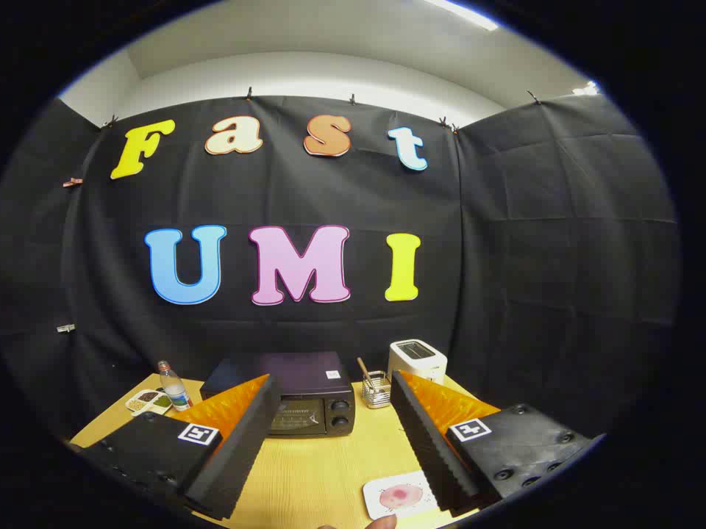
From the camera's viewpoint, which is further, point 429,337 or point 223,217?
point 429,337

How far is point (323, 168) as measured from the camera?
0.849 metres

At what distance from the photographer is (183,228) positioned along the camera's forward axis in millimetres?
694

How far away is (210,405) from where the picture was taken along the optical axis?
0.277 feet

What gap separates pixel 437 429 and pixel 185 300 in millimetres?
885

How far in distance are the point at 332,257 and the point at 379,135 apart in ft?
2.164

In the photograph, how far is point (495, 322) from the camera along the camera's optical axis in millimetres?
922

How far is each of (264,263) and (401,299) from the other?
549 millimetres

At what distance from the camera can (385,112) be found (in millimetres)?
934

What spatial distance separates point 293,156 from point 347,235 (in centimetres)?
41.0

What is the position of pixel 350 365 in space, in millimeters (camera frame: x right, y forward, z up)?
(-5, 880, -459)

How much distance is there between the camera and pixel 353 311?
88.6 centimetres

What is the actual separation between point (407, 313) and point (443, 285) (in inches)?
8.81

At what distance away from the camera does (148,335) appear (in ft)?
2.063

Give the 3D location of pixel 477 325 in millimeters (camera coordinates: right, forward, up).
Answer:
(586, 984, -318)

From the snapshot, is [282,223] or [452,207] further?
[452,207]

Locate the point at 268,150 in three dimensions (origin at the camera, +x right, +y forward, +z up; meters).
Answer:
(-0.310, 0.781, 0.500)

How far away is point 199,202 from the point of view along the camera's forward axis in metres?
0.711

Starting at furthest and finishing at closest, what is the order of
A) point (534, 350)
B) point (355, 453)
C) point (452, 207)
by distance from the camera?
1. point (452, 207)
2. point (534, 350)
3. point (355, 453)

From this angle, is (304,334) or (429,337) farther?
(429,337)

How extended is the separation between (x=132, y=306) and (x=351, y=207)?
0.961 metres

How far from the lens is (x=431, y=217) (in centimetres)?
99.5

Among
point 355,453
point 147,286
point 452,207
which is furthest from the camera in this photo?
point 452,207
